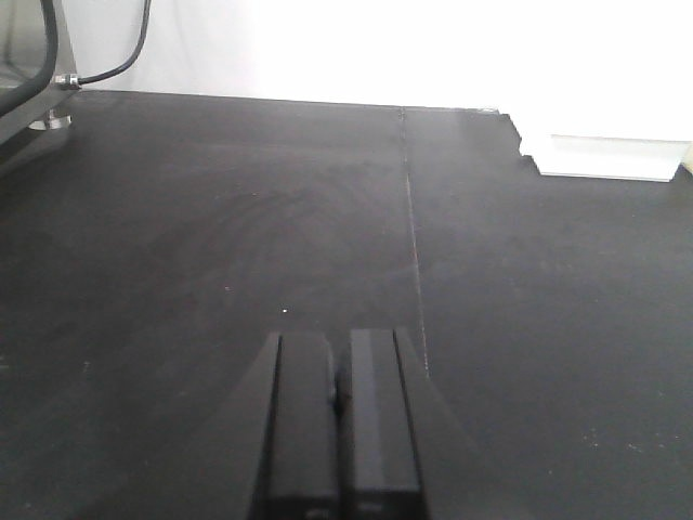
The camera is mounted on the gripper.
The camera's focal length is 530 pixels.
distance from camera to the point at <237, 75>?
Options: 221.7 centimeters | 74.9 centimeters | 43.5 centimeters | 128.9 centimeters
74.9 centimeters

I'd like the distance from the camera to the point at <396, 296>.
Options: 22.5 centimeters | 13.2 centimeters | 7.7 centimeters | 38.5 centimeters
38.5 centimeters

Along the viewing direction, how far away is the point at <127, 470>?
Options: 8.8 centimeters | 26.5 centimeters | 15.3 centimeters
26.5 centimeters

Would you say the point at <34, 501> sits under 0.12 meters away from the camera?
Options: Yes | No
No

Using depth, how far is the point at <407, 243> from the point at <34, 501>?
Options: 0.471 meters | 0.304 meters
0.304 meters

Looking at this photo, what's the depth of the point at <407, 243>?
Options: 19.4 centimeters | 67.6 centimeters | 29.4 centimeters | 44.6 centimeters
44.6 centimeters

